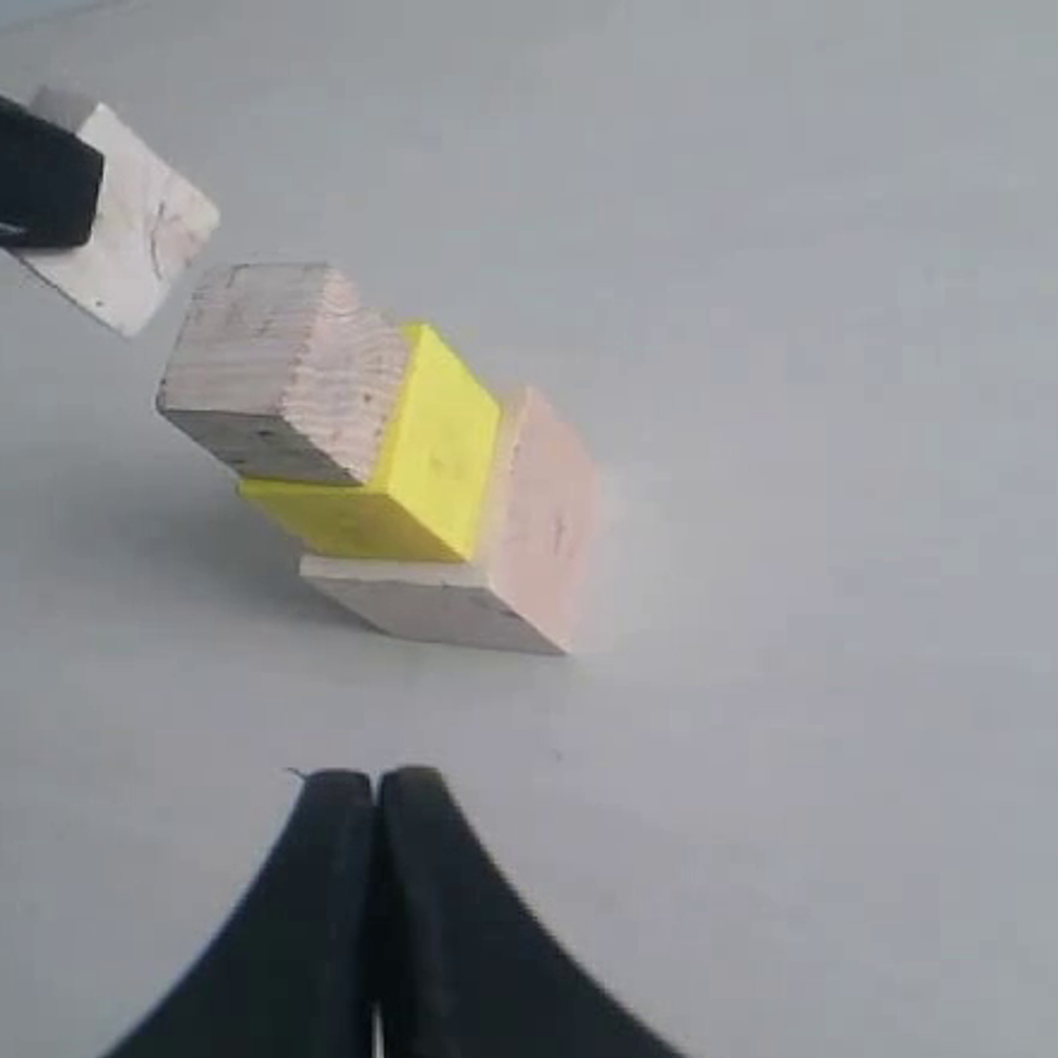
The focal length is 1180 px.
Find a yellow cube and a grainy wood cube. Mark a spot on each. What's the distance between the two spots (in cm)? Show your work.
Yellow cube: pixel (416, 509), depth ≈ 37.1 cm
Grainy wood cube: pixel (281, 382), depth ≈ 32.5 cm
Gap across the image ≈ 5.2 cm
Depth gap = 37.1 - 32.5 = 4.6 cm
Total distance = √(gap across the image² + depth gap²) = √(5.2² + 4.6²) = 6.9 cm
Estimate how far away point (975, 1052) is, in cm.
35.1
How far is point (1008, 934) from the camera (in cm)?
35.8
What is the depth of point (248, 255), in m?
0.640
